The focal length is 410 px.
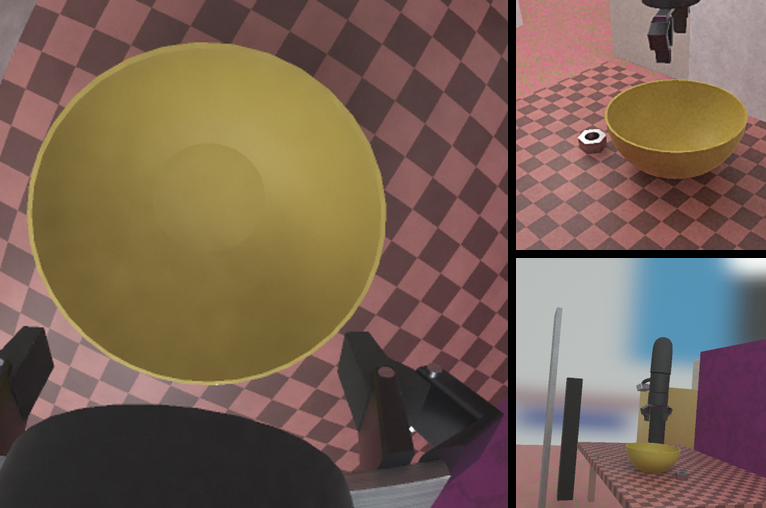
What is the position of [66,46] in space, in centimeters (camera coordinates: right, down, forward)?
(-12.8, -14.7, 24.0)

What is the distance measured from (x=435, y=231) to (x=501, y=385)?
8.97 inches

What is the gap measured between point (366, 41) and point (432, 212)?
0.464 ft

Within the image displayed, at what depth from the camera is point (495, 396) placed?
1.302 feet

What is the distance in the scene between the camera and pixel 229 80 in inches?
8.83

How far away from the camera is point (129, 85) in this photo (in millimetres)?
206

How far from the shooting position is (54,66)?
0.244 m

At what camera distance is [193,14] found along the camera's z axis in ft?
0.789

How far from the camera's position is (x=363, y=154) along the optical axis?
0.208 metres

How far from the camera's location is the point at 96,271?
10.27 inches

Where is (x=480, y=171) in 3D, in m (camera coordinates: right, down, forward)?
(0.186, -0.067, 0.296)

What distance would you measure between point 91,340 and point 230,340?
9.6 cm

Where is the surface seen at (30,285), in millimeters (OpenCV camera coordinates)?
(-187, 27, 306)

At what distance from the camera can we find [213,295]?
0.979 ft

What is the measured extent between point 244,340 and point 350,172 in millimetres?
131

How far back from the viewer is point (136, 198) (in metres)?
0.279
